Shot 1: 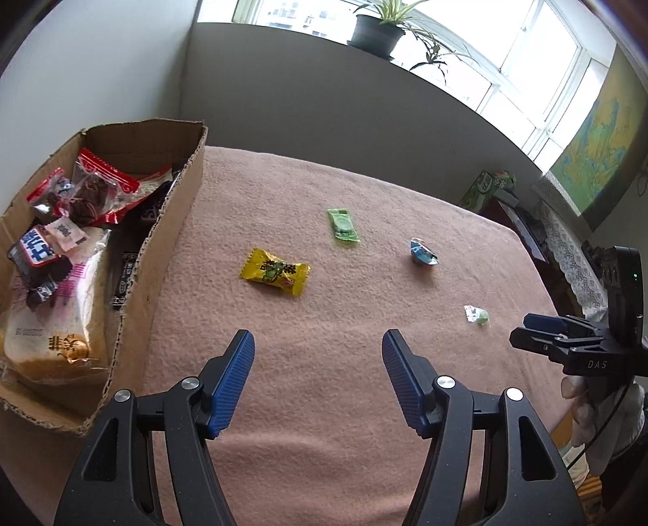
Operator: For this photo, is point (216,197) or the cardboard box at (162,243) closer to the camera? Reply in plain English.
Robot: The closer one is the cardboard box at (162,243).
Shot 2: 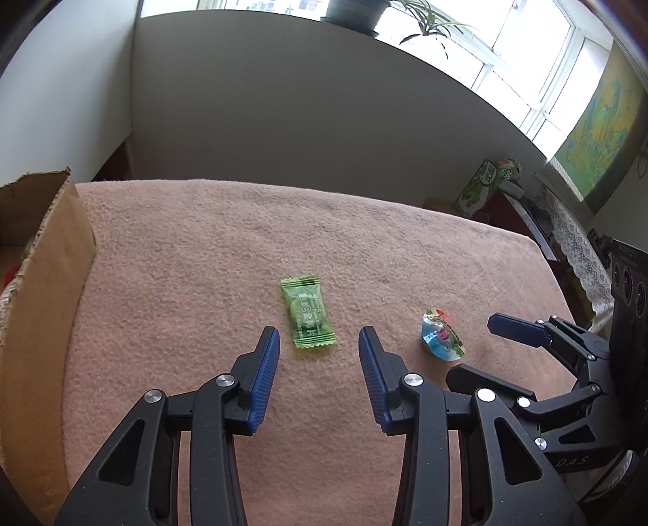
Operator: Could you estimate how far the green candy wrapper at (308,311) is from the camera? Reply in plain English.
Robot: Roughly 0.145 metres.
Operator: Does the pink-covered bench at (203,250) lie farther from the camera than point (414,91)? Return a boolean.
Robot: false
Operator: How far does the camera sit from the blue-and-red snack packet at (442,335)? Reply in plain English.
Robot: It's 0.145 metres away.
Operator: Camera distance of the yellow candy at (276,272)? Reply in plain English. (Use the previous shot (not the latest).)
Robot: It's about 0.184 metres away.
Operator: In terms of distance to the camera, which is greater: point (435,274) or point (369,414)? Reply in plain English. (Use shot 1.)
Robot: Farther: point (435,274)
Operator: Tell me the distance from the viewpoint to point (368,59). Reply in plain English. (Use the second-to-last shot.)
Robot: 0.491 metres, roughly.
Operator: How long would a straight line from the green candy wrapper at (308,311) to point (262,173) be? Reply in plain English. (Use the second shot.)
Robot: Roughly 0.598 metres in a straight line.
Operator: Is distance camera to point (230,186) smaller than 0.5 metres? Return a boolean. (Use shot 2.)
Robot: true
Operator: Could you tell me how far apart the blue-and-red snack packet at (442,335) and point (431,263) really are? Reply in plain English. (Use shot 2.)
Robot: About 0.086 metres.
